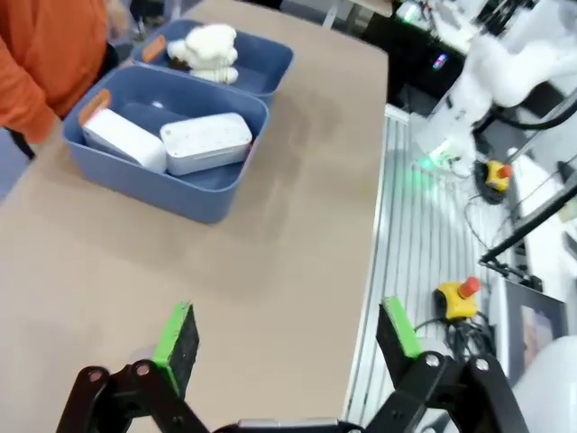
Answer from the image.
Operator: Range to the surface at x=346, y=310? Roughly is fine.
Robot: 461 mm
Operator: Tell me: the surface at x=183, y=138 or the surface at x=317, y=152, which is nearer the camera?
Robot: the surface at x=183, y=138
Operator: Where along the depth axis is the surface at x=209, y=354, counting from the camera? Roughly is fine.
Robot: 384 mm
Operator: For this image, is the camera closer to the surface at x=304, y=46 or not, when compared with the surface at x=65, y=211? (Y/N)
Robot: N
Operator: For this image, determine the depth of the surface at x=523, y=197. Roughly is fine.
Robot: 885 mm
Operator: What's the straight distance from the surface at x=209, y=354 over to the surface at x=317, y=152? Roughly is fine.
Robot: 402 mm
